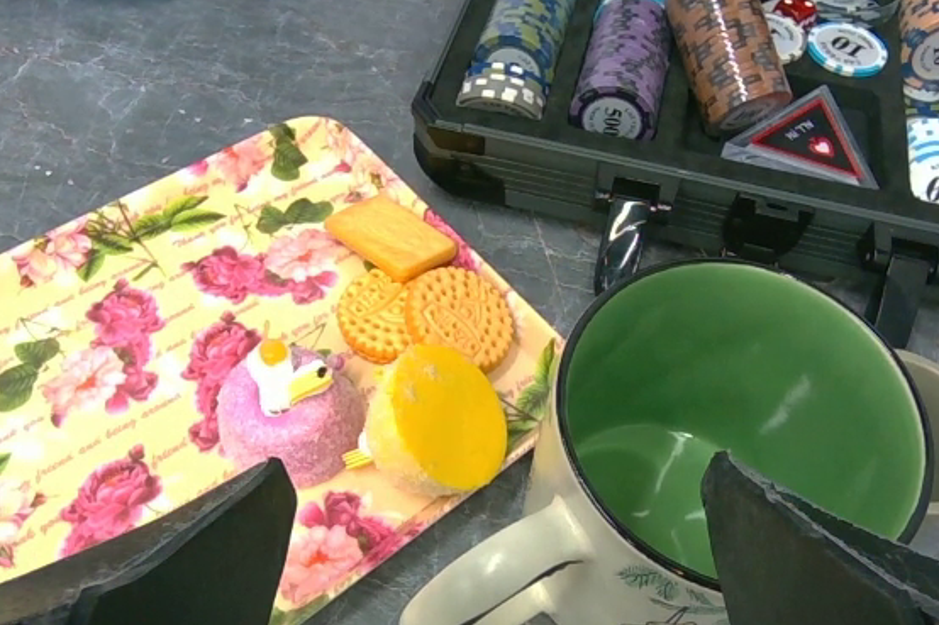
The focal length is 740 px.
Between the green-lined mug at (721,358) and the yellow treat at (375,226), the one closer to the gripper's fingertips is the green-lined mug.
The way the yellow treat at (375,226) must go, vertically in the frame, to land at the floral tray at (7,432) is down.
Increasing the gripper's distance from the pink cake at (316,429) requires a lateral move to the right.
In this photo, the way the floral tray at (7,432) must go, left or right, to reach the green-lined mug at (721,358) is right.
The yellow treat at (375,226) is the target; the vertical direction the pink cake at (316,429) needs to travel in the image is up.
